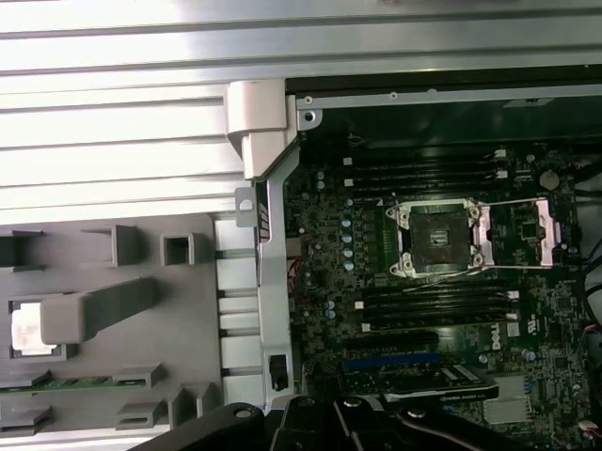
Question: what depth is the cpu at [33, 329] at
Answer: It's 353mm away.

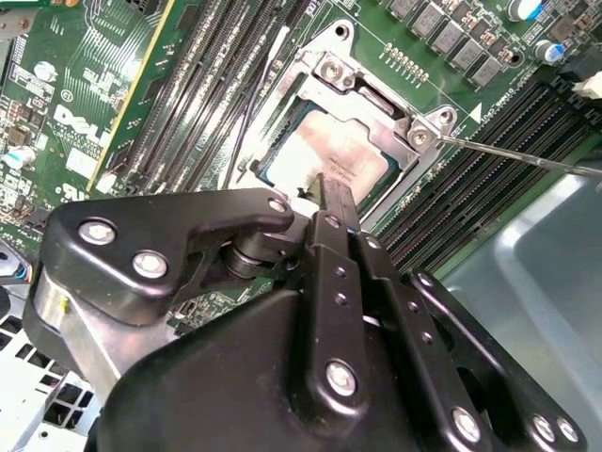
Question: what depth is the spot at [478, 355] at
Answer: It's 98mm away.

